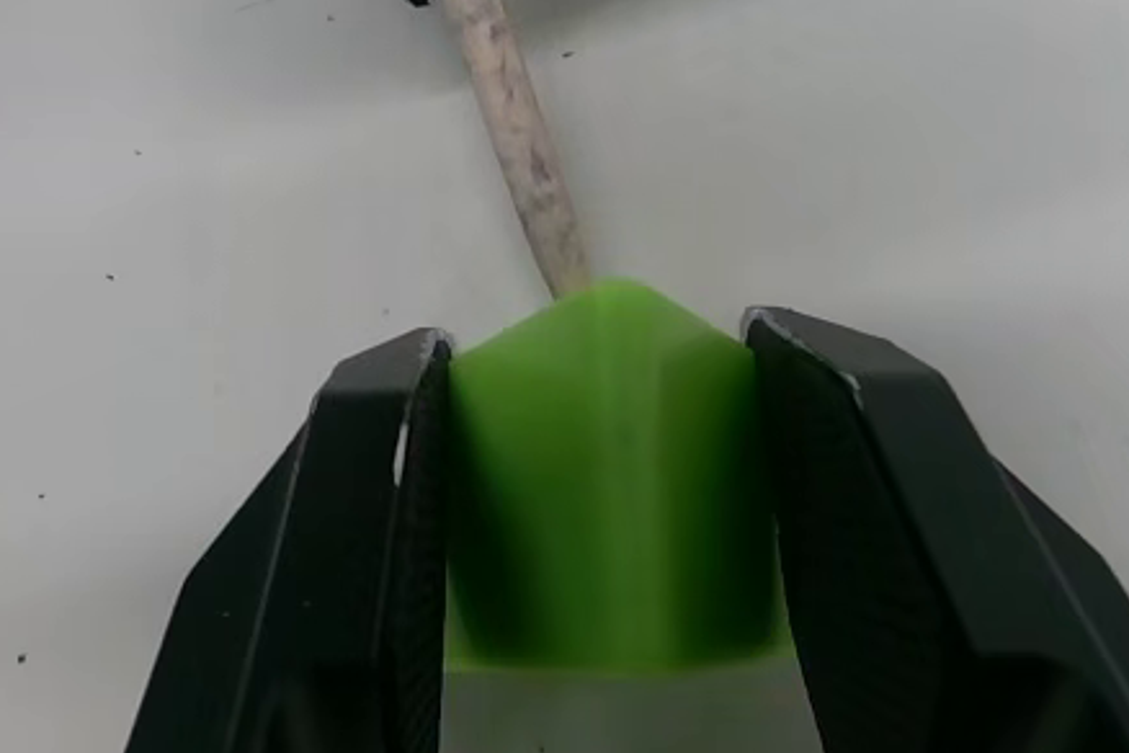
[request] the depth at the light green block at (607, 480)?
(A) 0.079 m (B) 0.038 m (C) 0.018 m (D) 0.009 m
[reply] A
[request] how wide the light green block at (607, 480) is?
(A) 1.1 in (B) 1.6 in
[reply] A
